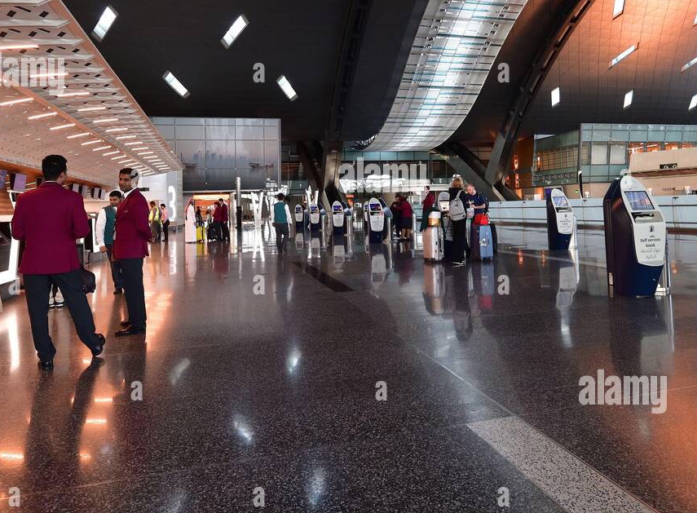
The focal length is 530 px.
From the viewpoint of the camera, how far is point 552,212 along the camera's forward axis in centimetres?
1429

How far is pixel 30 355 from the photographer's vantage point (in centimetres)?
547

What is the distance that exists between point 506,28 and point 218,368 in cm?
3297

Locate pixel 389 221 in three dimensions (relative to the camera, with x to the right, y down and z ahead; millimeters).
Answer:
(2037, -1748, 25581)

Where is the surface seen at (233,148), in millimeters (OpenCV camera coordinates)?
(-8795, -8415, 41126)

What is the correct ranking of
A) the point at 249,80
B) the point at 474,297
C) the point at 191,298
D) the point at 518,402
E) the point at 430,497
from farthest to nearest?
the point at 249,80 → the point at 191,298 → the point at 474,297 → the point at 518,402 → the point at 430,497

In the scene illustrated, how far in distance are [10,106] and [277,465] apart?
1434 centimetres

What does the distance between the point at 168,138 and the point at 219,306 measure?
35.7 metres

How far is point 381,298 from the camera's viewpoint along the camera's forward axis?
25.5 ft

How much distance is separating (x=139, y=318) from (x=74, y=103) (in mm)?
11903

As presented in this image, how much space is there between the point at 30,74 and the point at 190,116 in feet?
97.1

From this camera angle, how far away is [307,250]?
18855mm

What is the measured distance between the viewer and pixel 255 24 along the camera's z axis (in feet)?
96.9

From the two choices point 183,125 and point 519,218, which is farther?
point 183,125

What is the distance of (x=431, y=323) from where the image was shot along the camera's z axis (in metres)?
5.92

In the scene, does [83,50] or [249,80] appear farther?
[249,80]

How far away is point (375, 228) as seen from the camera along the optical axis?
64.9ft

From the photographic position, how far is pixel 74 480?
8.89 ft

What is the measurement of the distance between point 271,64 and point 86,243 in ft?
78.1

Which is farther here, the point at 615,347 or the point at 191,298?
the point at 191,298

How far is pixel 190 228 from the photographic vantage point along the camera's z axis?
2722 cm

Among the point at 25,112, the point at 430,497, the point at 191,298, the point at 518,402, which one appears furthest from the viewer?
the point at 25,112

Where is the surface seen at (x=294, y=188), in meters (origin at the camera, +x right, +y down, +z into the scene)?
(-5.68, -7.43, 57.36)
